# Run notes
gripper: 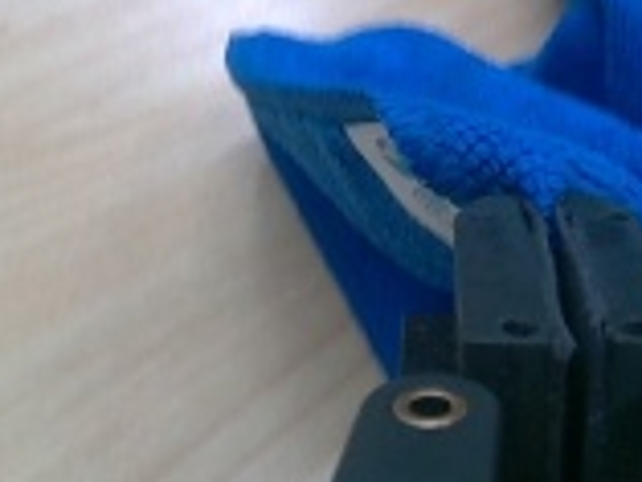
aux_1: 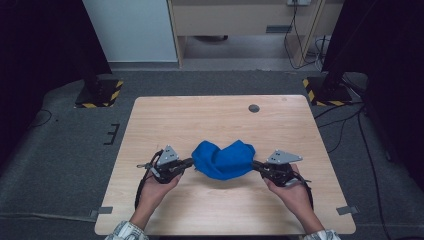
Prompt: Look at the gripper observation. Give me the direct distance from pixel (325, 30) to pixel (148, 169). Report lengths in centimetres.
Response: 7.2

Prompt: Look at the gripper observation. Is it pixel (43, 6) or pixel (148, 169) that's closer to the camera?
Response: pixel (148, 169)

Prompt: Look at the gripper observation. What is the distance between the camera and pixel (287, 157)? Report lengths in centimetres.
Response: 23.0

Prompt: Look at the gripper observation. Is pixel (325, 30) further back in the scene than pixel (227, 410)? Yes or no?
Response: Yes

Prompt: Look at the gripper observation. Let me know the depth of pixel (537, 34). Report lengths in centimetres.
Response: 26.6

